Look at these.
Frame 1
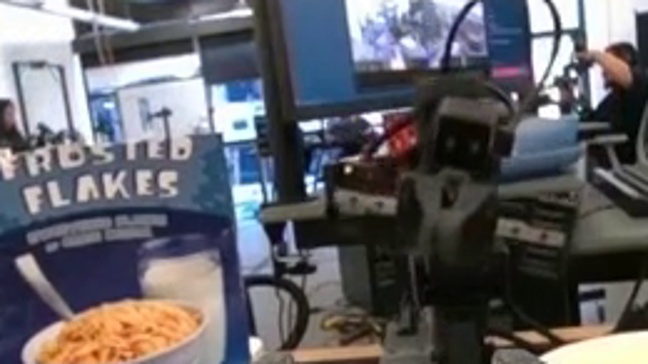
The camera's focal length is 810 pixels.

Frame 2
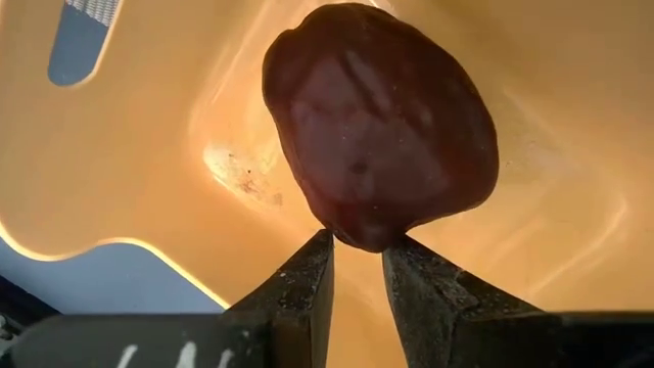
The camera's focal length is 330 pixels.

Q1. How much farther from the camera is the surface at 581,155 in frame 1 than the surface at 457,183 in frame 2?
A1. 99.3 centimetres

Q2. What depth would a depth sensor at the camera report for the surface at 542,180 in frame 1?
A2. 106.4 centimetres

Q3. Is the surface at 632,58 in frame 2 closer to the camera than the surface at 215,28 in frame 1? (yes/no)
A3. Yes

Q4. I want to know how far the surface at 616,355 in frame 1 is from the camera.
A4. 54.0 centimetres

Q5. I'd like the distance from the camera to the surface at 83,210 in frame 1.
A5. 53.7 centimetres

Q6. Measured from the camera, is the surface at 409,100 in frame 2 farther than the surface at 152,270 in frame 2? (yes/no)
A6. No

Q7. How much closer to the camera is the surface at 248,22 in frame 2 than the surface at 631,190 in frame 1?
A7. 106.9 centimetres

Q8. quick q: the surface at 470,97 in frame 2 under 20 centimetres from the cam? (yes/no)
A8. Yes

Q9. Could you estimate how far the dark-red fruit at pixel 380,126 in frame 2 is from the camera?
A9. 8.7 centimetres

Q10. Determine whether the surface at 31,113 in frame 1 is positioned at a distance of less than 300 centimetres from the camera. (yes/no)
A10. No

